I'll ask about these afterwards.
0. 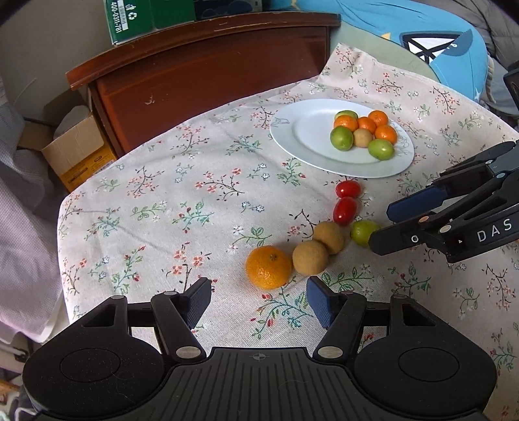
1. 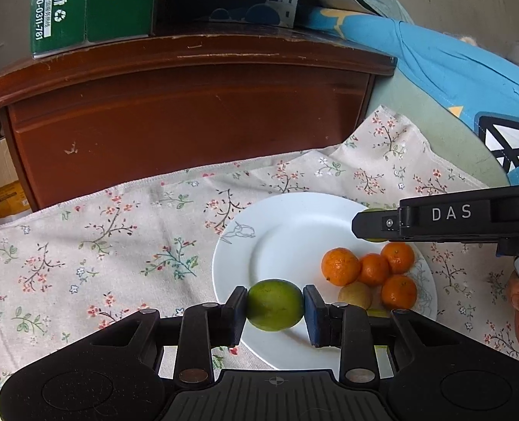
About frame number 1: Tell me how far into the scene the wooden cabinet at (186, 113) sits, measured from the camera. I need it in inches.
about 10.8 inches
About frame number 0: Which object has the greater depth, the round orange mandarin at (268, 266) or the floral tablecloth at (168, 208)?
the floral tablecloth
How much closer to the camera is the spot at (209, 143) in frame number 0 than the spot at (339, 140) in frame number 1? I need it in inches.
3.2 inches
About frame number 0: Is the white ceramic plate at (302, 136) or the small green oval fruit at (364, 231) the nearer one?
the small green oval fruit
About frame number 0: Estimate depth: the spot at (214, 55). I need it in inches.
about 11.6 inches
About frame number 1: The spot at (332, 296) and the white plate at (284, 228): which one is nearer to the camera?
the spot at (332, 296)
